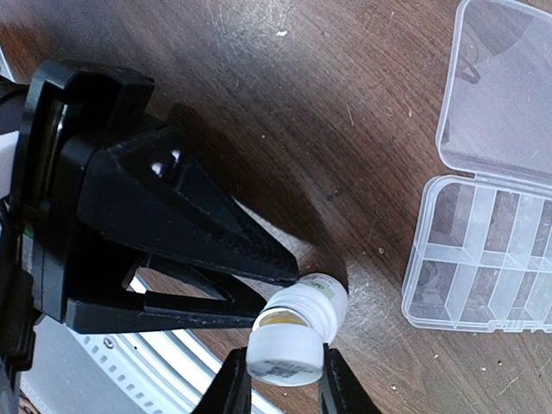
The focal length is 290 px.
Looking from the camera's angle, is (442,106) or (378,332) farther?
(378,332)

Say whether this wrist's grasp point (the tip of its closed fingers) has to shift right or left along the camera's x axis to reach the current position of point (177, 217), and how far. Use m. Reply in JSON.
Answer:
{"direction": "left", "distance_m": 0.030}

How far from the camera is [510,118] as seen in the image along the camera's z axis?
9.8 centimetres

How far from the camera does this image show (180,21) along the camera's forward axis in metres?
0.12

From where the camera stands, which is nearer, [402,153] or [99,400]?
[402,153]

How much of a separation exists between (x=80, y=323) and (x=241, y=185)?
0.09m

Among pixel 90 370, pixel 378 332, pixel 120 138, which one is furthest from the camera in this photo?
pixel 90 370

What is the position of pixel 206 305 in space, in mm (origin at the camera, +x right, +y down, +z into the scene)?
(-28, 39, 106)

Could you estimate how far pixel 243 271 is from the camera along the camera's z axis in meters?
0.10

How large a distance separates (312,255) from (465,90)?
0.10 metres

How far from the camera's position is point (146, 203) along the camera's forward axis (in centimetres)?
7.1

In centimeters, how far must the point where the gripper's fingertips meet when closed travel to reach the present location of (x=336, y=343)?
5.9

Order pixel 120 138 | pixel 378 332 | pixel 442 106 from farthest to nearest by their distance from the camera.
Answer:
pixel 378 332 → pixel 442 106 → pixel 120 138

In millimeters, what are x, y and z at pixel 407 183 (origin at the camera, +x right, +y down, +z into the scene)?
(54, -9, 116)

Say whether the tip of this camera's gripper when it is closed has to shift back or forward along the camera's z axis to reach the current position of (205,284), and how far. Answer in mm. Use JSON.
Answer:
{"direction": "forward", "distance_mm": 32}

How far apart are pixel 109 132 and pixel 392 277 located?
0.13m

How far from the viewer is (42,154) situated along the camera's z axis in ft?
0.21

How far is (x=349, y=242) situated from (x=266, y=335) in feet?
0.20

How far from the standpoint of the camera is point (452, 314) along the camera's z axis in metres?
0.11

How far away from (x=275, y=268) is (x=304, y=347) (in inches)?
1.26

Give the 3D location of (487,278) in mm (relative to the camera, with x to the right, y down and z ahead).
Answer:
(99, 35, 113)

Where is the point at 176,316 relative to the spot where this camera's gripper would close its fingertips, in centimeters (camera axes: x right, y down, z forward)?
(-3.9, -1.4, 0.4)

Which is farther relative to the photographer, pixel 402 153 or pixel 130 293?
pixel 402 153

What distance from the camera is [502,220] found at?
0.11m

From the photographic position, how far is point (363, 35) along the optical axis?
10.7 centimetres

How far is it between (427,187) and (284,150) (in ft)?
0.21

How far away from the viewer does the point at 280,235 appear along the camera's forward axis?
0.14 meters
